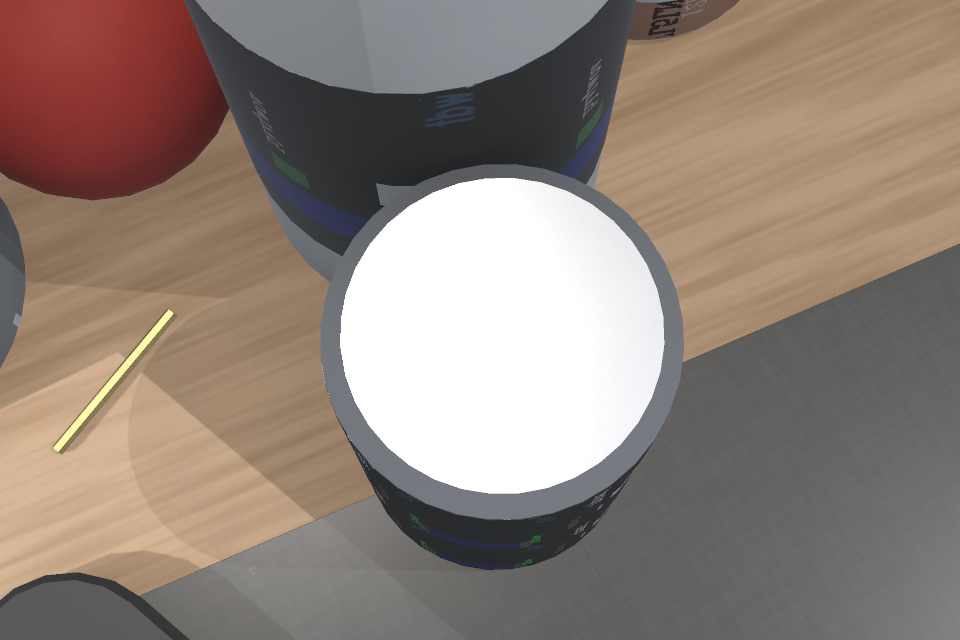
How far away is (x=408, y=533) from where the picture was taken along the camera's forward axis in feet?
1.263

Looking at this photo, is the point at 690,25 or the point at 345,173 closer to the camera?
the point at 345,173

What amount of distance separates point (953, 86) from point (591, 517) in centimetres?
17.2

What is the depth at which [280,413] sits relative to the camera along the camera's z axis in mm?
409

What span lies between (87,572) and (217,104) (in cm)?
12.0

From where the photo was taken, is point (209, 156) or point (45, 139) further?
point (209, 156)

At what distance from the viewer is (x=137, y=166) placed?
38.1 centimetres

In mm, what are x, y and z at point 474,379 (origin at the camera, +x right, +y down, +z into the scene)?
(-1, 11, 287)

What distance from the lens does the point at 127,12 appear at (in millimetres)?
364

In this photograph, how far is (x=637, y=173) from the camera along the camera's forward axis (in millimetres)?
424

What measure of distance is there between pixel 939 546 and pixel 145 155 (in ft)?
0.709

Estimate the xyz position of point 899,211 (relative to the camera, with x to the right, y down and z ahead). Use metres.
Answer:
(0.109, -0.028, 0.421)

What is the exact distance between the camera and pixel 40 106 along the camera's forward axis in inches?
14.34

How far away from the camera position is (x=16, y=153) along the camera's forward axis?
1.228 feet

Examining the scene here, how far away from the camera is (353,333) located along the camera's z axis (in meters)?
0.289

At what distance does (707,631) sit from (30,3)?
0.218 m

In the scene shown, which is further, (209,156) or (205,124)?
(209,156)
